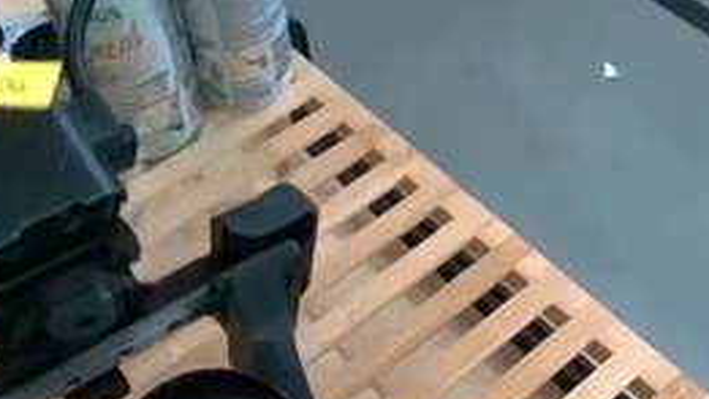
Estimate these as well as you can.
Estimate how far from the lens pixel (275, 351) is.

about 11.3 inches

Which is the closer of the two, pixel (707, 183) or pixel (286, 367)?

pixel (286, 367)

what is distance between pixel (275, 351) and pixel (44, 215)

about 3.3 inches

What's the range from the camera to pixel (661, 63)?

about 78.0 inches

